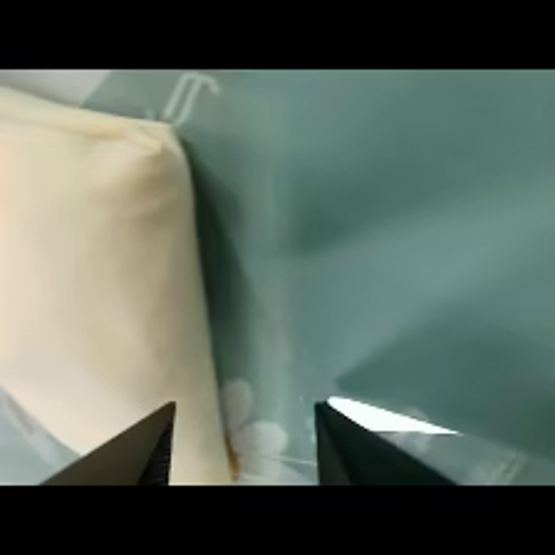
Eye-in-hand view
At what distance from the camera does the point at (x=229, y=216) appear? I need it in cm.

about 16.2 cm

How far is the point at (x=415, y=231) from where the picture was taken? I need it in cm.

about 12.1 cm

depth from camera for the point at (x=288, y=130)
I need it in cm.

about 13.2 cm

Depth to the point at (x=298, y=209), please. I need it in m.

about 0.142 m

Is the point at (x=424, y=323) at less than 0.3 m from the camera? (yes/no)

yes

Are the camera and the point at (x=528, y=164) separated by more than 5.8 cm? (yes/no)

yes

